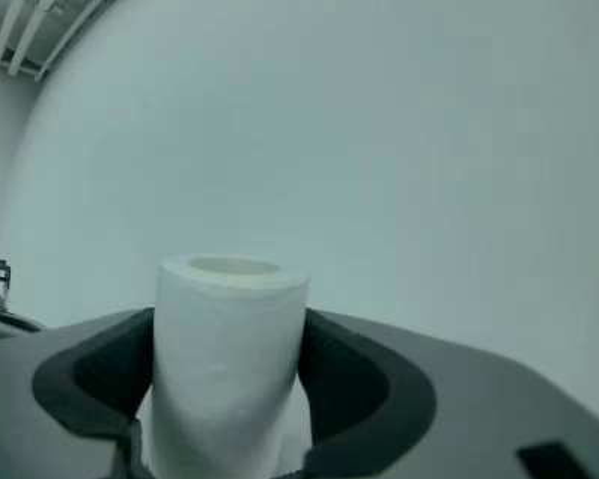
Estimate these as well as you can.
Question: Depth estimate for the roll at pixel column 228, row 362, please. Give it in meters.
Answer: It's roughly 0.066 m from the lens.

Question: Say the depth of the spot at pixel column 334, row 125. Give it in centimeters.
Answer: Its depth is about 18.4 cm.

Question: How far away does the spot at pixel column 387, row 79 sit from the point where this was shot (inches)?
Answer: Its depth is about 6.9 in.

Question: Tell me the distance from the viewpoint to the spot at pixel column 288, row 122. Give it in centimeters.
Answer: Around 19.6 cm.

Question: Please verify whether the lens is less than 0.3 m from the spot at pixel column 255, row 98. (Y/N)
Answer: Y.

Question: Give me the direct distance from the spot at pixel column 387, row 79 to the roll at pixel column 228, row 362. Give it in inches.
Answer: They're about 9.1 in apart.

